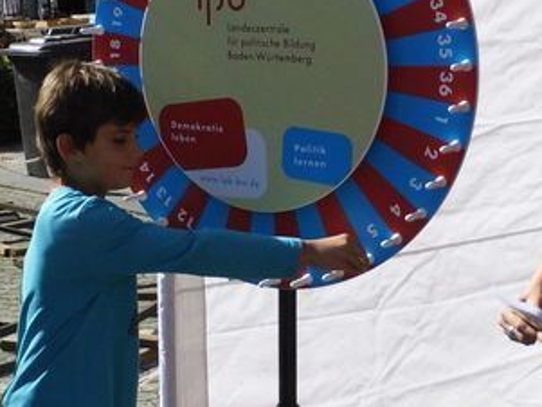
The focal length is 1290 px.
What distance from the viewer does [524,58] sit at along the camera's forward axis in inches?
159

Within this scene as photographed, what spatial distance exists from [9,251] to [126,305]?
5404 mm

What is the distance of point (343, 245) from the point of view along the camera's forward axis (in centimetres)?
239

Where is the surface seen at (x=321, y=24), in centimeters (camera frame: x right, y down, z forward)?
(10, -36, 255)

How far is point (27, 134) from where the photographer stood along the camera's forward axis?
33.6 ft

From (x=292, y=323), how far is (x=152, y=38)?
698 mm

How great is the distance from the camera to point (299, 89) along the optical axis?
102 inches

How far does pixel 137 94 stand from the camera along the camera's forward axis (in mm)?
2436

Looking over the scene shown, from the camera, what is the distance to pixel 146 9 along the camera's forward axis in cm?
280

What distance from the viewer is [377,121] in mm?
2489

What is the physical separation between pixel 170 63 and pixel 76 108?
0.46m

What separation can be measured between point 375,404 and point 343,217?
1.42m

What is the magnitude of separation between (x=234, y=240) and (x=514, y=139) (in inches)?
77.4

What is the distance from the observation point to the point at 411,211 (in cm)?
247

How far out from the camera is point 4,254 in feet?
25.3

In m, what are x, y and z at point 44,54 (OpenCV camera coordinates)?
(-1.69, -1.11, 9.65)

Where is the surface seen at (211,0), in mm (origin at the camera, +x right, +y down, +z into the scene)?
(-124, -425, 2699)
